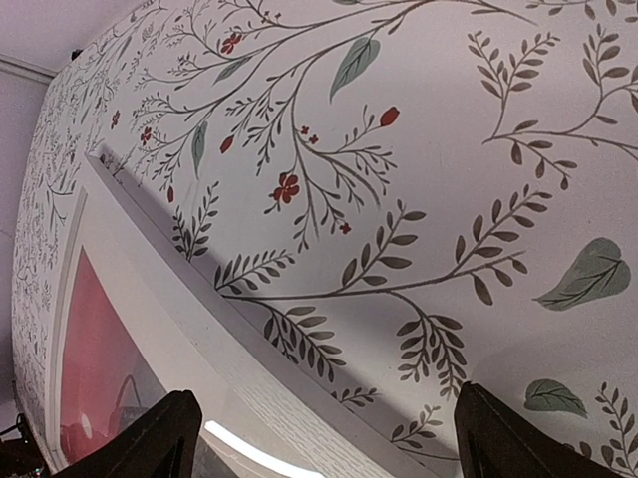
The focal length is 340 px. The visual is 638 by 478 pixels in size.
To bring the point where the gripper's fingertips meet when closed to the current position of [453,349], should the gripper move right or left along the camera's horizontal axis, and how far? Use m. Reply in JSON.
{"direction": "right", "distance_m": 0.041}

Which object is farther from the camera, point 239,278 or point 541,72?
point 239,278

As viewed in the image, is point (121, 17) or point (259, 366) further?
point (121, 17)

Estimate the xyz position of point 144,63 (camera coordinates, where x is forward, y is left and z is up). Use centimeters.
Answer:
(23.3, 14.8, 14.6)

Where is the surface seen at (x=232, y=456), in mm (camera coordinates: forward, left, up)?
(137, 43, -106)

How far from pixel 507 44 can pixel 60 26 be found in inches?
22.62

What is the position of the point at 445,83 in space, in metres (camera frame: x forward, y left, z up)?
(0.108, -0.045, 0.056)

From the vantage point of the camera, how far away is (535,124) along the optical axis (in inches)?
3.60

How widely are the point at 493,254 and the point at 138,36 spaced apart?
0.341 m

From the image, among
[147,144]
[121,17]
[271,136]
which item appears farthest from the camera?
[121,17]

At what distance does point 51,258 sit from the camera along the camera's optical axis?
0.319 metres

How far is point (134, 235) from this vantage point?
0.177 meters

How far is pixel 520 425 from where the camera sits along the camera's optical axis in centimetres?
6.5

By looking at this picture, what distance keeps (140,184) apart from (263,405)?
16.5cm

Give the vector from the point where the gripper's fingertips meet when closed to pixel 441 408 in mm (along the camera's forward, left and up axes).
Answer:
(6, -39, -5)

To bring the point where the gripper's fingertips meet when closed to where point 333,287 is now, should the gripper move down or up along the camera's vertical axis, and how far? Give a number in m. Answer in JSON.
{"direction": "up", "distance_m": 0.034}

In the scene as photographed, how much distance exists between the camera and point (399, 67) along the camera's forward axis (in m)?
0.118

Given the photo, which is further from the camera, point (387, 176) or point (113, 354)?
point (113, 354)

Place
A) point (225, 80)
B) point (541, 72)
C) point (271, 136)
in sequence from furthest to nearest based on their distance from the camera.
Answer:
point (225, 80) → point (271, 136) → point (541, 72)

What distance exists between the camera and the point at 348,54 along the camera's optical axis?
130mm

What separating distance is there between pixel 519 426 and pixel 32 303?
580 millimetres

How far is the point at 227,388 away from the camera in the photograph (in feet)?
0.465

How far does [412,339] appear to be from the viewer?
4.22 inches

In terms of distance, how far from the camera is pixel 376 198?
119mm

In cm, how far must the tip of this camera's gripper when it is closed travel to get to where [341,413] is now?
2.5

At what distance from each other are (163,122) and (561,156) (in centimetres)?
21.6

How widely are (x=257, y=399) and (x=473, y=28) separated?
0.547 ft
